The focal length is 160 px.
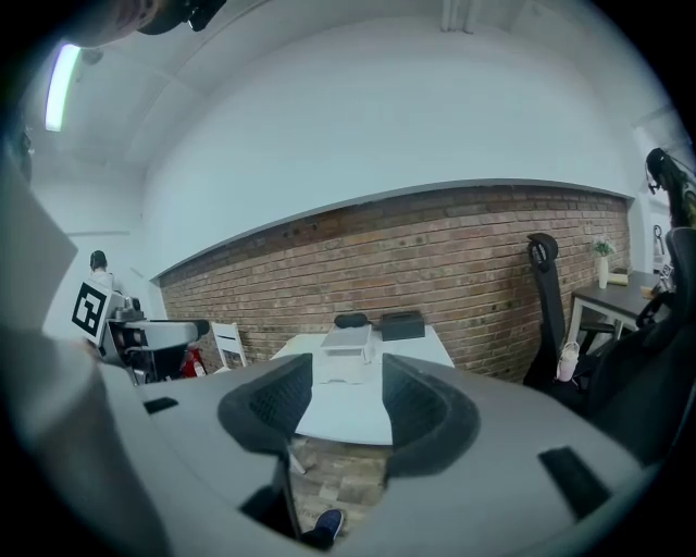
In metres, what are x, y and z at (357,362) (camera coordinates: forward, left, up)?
(0.613, -0.040, -0.348)

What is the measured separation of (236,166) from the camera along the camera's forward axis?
0.791m

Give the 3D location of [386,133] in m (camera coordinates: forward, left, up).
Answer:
(0.598, -0.179, 0.649)

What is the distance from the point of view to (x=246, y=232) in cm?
85.1

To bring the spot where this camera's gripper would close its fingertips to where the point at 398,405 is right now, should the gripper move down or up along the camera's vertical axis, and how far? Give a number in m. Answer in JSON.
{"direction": "down", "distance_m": 0.030}

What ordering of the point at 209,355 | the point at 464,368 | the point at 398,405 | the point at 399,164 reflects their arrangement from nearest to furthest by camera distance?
the point at 398,405, the point at 399,164, the point at 464,368, the point at 209,355

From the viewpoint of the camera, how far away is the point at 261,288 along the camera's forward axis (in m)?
1.021

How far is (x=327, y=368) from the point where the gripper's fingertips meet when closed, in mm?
600

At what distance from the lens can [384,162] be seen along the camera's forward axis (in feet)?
2.045

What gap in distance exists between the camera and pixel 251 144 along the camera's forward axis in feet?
2.459

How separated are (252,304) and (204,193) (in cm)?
88.1

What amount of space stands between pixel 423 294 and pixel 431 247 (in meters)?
0.238

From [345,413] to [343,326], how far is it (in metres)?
0.417

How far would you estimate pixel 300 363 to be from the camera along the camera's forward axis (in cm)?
9.8

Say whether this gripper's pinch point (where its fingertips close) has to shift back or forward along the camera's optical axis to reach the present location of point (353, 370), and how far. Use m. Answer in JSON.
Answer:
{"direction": "forward", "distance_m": 0.463}

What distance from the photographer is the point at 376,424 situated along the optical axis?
1.102 ft

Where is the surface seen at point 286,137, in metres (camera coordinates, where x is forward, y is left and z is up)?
(0.701, 0.327, 0.745)

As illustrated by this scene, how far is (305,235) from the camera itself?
0.900 metres

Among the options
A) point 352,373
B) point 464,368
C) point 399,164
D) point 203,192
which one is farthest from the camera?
point 203,192

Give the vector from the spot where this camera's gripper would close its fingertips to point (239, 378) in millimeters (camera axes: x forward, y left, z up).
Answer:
(-41, 47, 2)

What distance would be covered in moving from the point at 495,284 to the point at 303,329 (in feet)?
3.683

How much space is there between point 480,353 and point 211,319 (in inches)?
80.93

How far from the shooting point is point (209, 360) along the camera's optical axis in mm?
1357

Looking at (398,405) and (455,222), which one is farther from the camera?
(455,222)

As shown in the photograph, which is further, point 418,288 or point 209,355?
point 209,355

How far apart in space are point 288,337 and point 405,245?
90.8cm

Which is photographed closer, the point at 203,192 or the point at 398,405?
the point at 398,405
